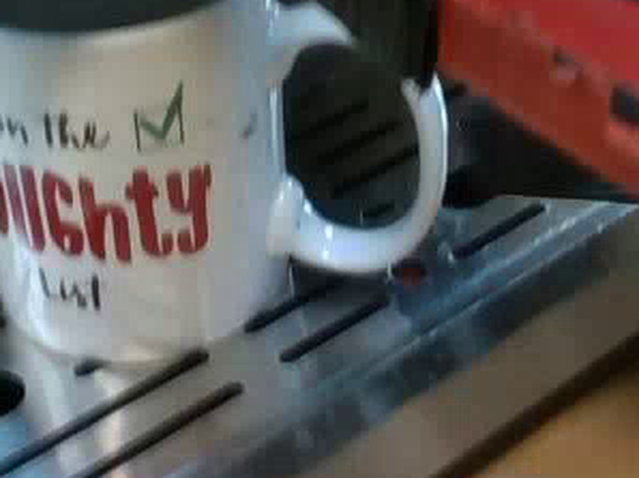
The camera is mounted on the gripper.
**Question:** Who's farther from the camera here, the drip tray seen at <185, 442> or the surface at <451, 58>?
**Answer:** drip tray seen at <185, 442>

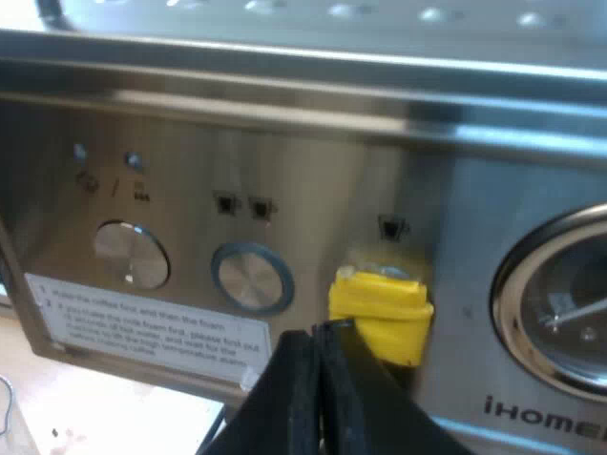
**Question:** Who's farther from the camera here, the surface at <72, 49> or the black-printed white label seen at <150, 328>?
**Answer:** black-printed white label seen at <150, 328>

